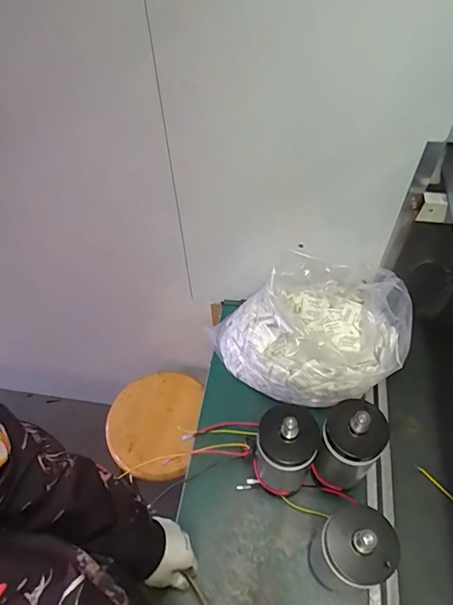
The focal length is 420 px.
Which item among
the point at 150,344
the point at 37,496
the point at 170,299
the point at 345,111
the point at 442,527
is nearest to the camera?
the point at 37,496

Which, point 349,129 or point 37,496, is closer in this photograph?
point 37,496

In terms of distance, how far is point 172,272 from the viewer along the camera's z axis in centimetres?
80.3

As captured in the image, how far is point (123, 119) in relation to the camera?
0.414 m

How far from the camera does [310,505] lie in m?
0.680

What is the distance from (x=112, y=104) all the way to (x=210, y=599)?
66.0cm

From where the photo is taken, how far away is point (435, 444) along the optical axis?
2.386 ft

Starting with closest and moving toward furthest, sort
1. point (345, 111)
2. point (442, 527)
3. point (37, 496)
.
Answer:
point (37, 496) < point (345, 111) < point (442, 527)

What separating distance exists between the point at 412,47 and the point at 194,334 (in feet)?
2.324

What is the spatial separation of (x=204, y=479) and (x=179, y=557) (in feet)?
0.454

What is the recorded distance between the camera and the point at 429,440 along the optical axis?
729 mm

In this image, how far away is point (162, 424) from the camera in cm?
106.9

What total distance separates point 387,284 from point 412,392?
230 mm

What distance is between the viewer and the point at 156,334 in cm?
94.9

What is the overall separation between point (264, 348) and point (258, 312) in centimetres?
6.5

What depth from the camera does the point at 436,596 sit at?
0.619 metres

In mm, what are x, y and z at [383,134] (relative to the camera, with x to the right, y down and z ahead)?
(199, -213, 534)

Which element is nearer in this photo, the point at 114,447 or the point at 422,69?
the point at 422,69

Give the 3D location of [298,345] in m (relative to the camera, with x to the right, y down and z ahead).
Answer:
(0.121, 0.073, 0.712)

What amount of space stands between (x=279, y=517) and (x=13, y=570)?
50.6 cm

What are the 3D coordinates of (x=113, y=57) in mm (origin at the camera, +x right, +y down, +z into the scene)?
(-79, -171, 294)

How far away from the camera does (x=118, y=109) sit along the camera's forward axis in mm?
388

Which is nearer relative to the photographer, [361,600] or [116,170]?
[116,170]
